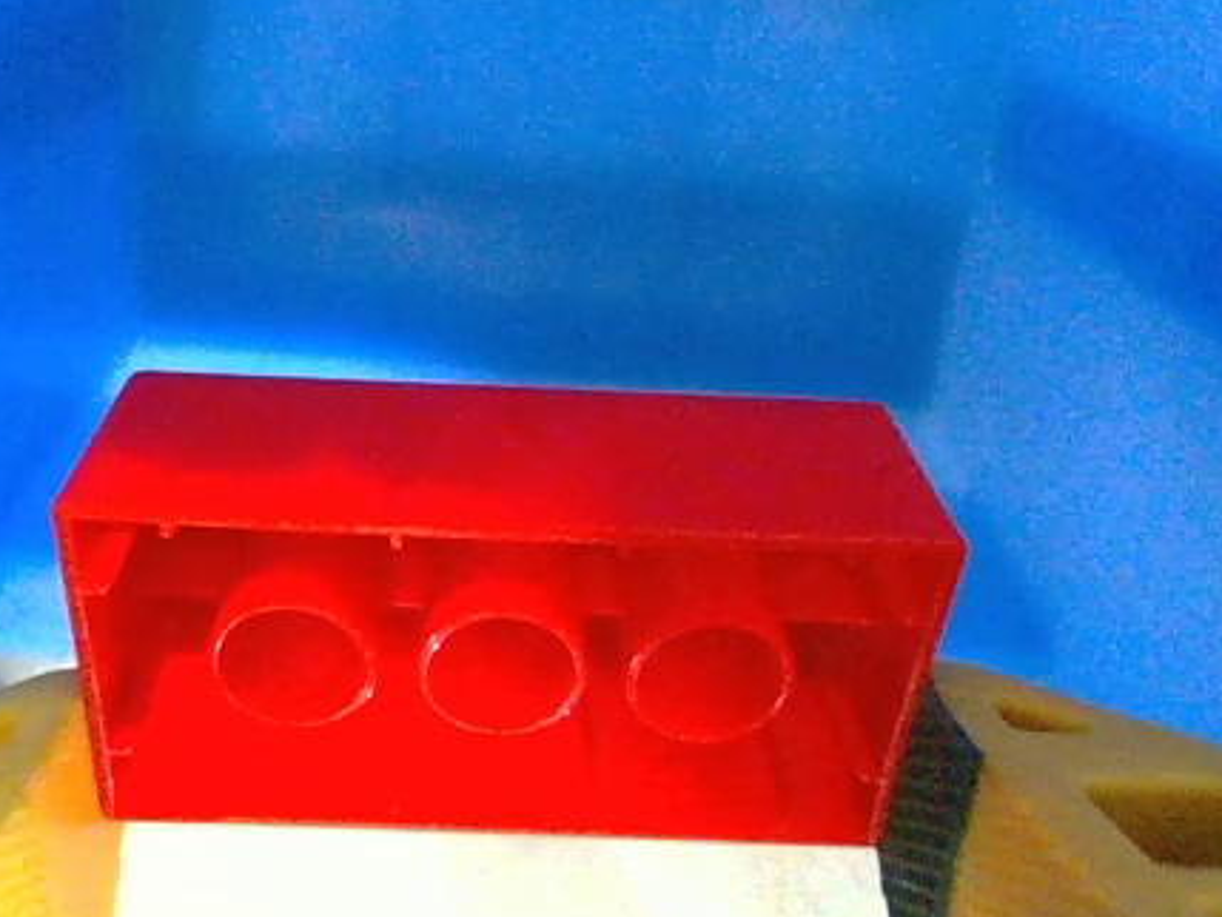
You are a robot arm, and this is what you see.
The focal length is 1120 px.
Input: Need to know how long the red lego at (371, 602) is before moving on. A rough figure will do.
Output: Approx. 6 cm.
